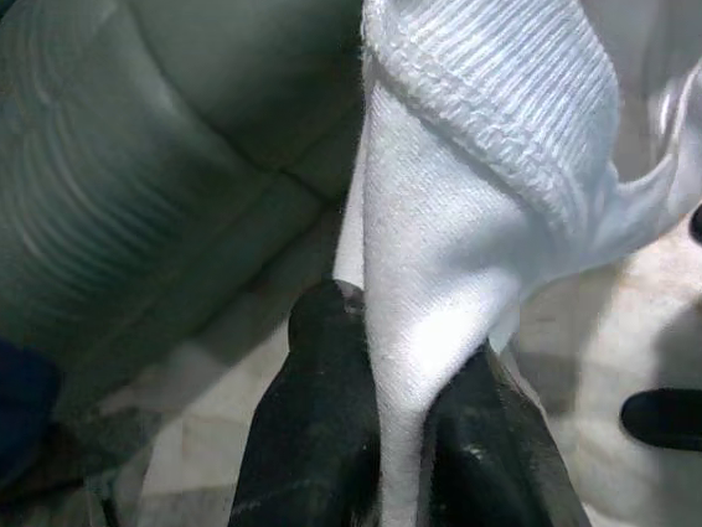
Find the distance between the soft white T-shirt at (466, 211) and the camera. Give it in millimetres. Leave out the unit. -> 60
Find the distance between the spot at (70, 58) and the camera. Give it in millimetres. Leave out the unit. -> 601
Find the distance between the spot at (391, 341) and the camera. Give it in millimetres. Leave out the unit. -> 62
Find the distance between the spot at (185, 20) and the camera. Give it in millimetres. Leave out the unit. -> 503
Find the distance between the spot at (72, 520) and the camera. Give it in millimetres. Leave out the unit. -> 922
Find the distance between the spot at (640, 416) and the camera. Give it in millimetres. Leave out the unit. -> 596
